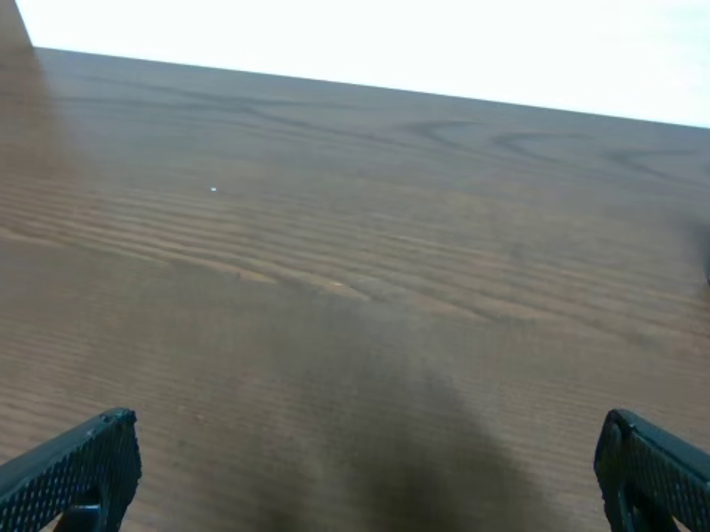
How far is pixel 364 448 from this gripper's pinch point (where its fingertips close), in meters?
0.152

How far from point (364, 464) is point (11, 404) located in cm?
18.4

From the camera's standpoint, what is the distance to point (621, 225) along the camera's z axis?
0.383 m

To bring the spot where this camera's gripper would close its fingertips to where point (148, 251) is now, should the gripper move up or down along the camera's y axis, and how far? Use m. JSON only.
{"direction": "up", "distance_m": 0.044}

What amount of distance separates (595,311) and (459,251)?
98mm

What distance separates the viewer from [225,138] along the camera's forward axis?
0.466 meters

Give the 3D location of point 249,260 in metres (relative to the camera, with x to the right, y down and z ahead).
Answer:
(-0.073, -0.003, 0.335)

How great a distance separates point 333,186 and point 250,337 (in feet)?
0.559

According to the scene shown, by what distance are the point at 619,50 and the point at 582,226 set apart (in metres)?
0.250

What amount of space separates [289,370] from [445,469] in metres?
0.098

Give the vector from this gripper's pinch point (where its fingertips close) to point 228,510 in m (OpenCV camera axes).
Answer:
(-0.056, 0.075, 0.117)

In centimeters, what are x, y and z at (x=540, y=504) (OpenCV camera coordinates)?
(8.5, 11.0, 21.8)

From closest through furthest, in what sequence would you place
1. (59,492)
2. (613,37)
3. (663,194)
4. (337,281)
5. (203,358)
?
(59,492), (203,358), (337,281), (663,194), (613,37)

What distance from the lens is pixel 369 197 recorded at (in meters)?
0.398

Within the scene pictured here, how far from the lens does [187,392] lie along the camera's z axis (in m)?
0.256

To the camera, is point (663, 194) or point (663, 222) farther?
point (663, 194)

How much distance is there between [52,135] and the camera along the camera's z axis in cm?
45.8

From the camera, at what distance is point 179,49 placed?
599 millimetres

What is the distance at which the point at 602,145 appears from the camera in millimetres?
485

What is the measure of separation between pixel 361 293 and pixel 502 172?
206 mm

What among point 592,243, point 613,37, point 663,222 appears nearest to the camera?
point 592,243

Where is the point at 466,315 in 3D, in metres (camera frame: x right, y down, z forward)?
(0.071, 0.031, 0.303)

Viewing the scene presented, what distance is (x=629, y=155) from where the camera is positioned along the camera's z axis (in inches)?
18.54

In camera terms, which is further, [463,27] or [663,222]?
[463,27]

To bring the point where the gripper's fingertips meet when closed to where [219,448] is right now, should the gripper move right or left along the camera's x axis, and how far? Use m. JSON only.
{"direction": "left", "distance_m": 0.066}

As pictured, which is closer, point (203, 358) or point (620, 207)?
point (203, 358)

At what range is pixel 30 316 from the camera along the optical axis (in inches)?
11.44
